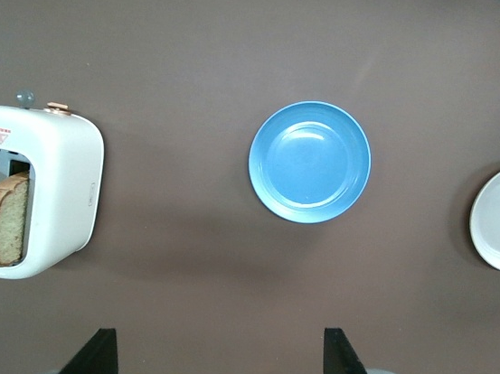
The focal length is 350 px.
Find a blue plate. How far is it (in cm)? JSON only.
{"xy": [309, 158], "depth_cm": 59.0}
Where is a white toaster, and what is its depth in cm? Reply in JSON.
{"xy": [51, 142], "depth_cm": 43.8}
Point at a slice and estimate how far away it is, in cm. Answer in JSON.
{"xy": [4, 203], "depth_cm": 39.8}
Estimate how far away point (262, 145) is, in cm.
57.7
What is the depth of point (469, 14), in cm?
55.8
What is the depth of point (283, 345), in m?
0.657
